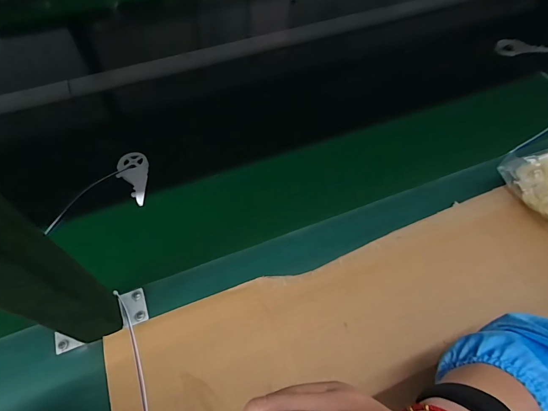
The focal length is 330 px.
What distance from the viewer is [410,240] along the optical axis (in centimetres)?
43.2

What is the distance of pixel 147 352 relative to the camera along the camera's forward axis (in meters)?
0.342

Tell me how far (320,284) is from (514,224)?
0.893 feet

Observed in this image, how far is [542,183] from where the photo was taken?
0.430 meters

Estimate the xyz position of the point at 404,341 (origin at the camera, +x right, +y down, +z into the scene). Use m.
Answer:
(0.141, 0.148, 0.367)

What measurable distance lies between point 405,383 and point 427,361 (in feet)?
0.109

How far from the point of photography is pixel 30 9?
90.3cm

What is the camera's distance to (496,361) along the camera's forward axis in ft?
0.832

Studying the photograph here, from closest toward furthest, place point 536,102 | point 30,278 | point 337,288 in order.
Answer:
1. point 30,278
2. point 337,288
3. point 536,102

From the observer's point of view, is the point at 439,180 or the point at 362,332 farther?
the point at 439,180

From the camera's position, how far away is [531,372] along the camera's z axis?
0.794ft

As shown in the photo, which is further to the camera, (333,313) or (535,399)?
(333,313)

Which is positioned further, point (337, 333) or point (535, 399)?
point (337, 333)

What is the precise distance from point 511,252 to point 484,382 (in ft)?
0.815

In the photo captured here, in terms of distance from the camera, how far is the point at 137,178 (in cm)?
47.8

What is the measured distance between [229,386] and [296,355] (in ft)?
0.249

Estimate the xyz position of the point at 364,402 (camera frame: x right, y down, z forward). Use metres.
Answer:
(0.037, 0.082, 0.139)

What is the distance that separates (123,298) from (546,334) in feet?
1.337

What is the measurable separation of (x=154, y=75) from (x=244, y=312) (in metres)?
0.538

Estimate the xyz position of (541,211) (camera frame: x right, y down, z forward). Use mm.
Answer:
(339, 8, 439)

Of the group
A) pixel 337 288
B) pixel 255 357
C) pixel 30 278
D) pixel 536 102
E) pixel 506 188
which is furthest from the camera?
pixel 536 102

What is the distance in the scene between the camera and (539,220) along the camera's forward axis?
44.5 centimetres

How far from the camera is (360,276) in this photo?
1.314 feet
